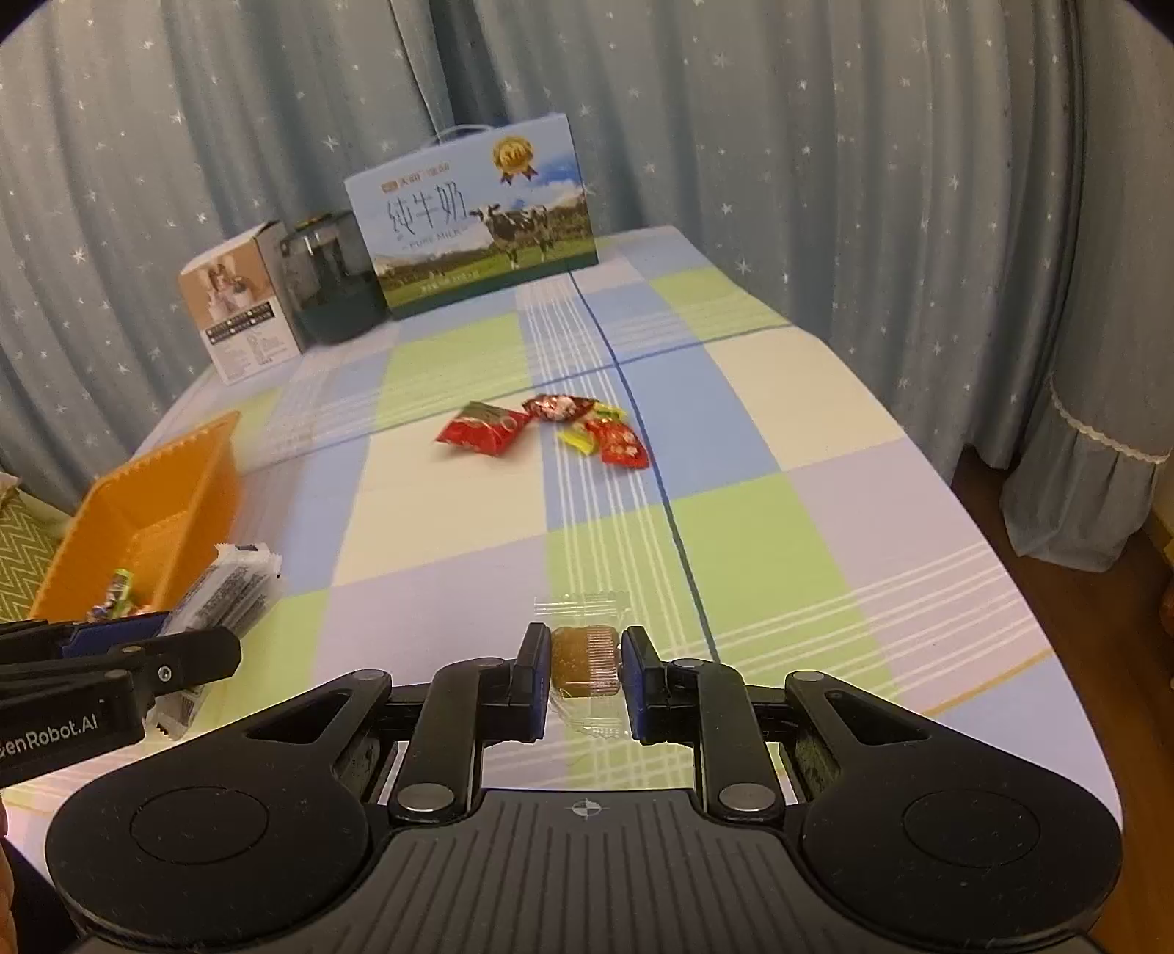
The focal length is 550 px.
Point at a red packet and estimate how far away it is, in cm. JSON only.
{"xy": [486, 428], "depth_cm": 38.3}
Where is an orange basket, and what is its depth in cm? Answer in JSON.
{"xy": [156, 518], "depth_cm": 43.3}
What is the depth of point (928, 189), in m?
0.771
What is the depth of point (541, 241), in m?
0.622
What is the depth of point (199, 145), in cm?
58.3
